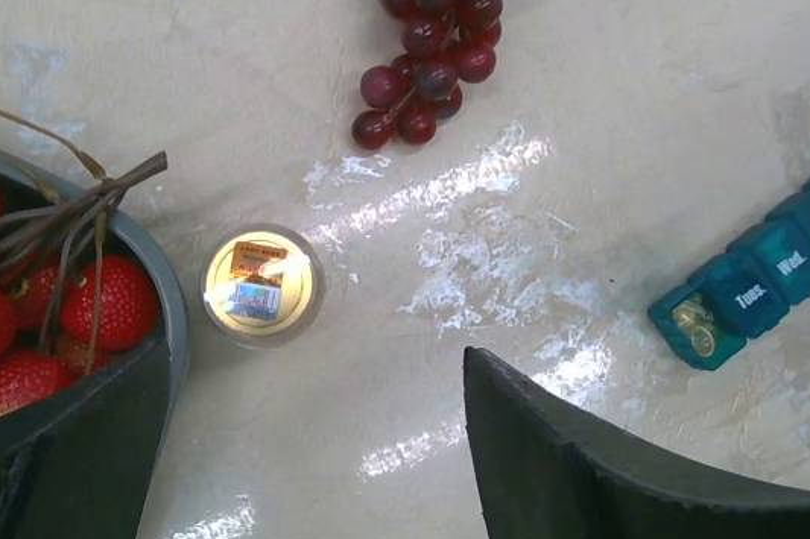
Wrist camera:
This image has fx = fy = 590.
Give me the range from the camera to the spot at pixel (155, 275). Roughly is fine.
Answer:
~0.23 metres.
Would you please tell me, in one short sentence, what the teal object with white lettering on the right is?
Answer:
It is a weekly pill organizer.
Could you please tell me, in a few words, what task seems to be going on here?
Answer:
Picking up tabletop objects
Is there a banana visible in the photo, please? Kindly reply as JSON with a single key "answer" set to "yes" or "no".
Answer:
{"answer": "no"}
